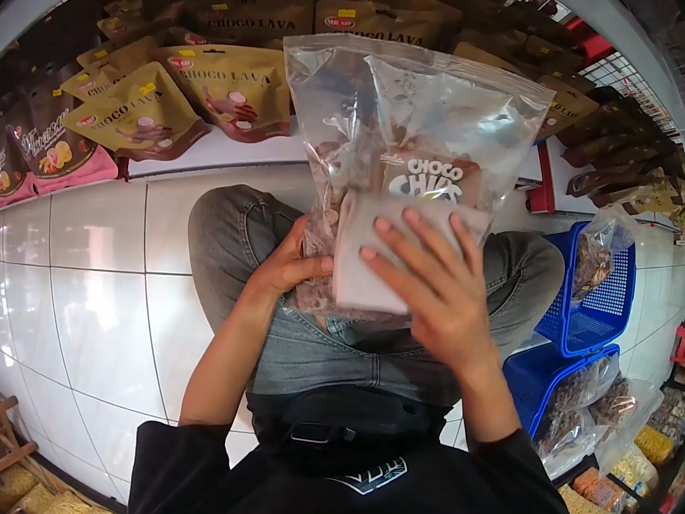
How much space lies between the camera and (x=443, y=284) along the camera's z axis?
232 mm

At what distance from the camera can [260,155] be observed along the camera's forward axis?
0.435m

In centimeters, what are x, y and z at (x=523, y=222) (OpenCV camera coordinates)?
(47.7, -8.8, 62.3)

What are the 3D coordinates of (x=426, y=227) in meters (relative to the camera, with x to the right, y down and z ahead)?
(0.075, -0.026, 0.244)

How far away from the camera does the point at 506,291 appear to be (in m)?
0.392

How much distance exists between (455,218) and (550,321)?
46.8cm

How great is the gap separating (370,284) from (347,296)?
0.022 m

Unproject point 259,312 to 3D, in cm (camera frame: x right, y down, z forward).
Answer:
(-11.0, 7.3, 35.6)

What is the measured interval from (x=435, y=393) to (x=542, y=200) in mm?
527

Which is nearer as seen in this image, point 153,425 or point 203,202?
point 153,425

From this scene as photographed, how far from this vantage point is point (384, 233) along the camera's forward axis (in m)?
0.243

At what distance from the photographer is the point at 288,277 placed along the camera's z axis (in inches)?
12.52

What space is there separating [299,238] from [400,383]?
28.2 centimetres

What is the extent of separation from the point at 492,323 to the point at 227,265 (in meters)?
0.421

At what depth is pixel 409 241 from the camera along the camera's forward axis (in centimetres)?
24.0

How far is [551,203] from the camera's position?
0.558 metres

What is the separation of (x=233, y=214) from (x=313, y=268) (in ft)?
0.559

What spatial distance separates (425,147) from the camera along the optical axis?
242 mm

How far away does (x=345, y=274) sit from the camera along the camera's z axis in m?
0.236
